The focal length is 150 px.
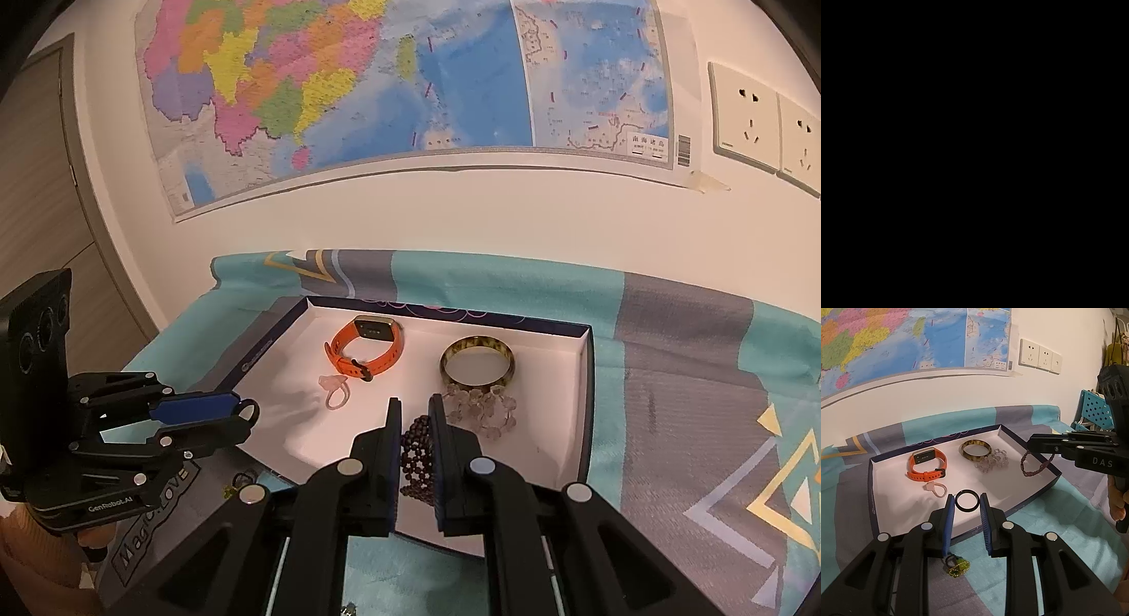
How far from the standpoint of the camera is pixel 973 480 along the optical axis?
0.791 ft

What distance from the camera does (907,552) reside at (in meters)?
0.05

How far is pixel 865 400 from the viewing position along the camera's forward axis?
0.22m

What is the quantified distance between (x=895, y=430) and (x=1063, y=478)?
1.225 ft

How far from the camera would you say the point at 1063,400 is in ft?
1.87

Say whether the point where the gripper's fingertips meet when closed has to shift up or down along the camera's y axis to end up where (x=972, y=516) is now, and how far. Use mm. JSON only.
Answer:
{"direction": "down", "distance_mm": 41}

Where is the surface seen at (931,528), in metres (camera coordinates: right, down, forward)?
(-0.025, 0.038, 0.075)

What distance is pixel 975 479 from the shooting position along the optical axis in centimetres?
24.2

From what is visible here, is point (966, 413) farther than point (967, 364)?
Yes

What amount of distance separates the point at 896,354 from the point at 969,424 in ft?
0.82

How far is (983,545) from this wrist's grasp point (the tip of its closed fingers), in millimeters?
80

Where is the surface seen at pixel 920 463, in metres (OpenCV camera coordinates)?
(-0.101, 0.003, 0.257)

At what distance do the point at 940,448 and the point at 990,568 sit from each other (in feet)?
0.76

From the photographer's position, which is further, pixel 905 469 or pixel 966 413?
pixel 966 413

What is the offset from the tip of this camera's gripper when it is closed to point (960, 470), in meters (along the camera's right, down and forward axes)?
(-0.017, -0.018, 0.123)

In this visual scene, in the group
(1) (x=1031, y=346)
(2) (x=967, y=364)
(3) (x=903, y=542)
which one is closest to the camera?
(3) (x=903, y=542)

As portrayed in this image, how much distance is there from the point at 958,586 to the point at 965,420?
34.5 centimetres

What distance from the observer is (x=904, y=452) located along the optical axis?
249mm

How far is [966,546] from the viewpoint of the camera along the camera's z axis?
158mm

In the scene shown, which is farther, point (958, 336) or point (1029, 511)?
point (958, 336)

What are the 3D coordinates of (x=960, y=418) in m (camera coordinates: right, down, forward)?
(-0.035, -0.110, 0.353)

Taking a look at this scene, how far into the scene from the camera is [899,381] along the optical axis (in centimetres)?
24.0

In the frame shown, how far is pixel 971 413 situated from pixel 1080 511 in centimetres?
33.6

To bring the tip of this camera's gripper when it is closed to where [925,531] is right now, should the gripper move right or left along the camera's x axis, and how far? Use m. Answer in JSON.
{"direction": "left", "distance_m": 0.019}

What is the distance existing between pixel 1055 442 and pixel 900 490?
0.746ft

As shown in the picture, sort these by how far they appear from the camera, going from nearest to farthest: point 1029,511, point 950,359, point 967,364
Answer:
point 1029,511 < point 950,359 < point 967,364

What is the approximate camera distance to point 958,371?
293 millimetres
